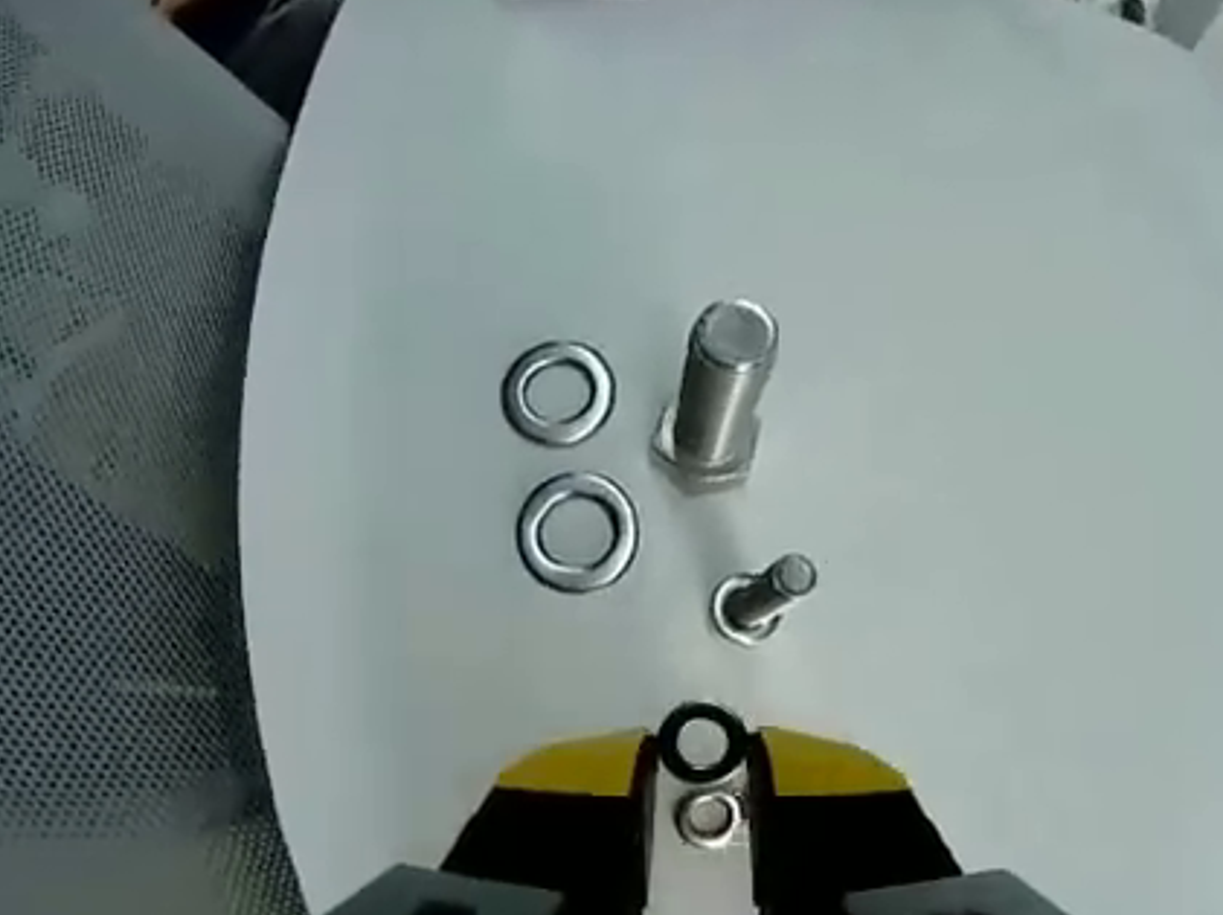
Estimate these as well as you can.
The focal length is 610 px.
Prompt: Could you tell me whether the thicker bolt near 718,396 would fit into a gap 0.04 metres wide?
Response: Yes.

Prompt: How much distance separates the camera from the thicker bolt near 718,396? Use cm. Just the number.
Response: 13.9

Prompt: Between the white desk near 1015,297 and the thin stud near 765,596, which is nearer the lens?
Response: thin stud

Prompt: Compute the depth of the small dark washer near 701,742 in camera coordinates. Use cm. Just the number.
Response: 16.1

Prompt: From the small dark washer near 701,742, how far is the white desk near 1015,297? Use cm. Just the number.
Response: 21.3

